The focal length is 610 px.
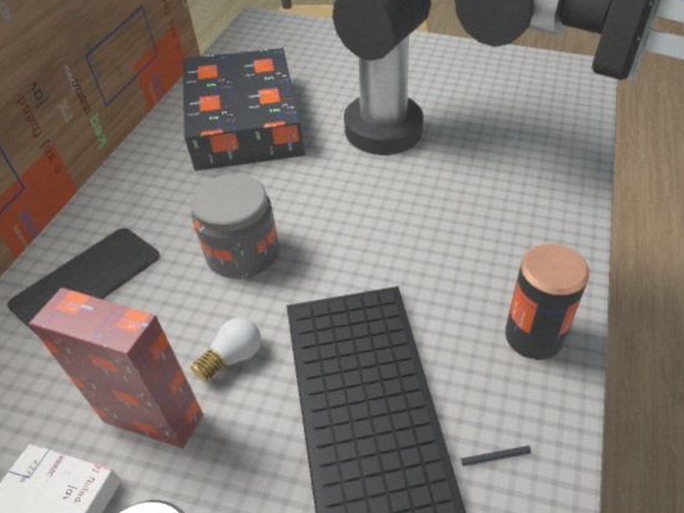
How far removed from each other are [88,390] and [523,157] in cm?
63.2

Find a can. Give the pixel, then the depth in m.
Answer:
(545, 300), 0.566 m

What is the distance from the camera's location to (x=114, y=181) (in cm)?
88.1

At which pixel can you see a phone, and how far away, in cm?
(89,272), 75.8 cm

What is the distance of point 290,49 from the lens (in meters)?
1.099

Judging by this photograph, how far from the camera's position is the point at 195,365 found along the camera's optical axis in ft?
2.065

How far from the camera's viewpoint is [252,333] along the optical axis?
0.648 metres

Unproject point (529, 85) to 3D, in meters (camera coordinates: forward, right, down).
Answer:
(0.995, 0.310, -0.284)

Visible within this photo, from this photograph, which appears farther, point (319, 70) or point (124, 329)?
point (319, 70)

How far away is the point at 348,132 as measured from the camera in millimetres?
896

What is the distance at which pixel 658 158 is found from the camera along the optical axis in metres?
2.008

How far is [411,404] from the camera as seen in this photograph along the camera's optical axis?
23.68 inches

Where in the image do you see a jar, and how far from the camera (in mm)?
(235, 226), 683 mm

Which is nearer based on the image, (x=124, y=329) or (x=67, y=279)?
(x=124, y=329)

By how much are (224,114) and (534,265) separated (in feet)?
1.640

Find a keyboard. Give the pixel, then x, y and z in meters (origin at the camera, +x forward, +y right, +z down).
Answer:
[374,438], at (0.584, 0.032, 0.174)

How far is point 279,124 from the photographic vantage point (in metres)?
0.853

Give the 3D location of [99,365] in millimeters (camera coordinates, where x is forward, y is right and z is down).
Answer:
(521, -195, 89)

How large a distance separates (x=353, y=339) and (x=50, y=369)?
31.8cm

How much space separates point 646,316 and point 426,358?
3.861ft
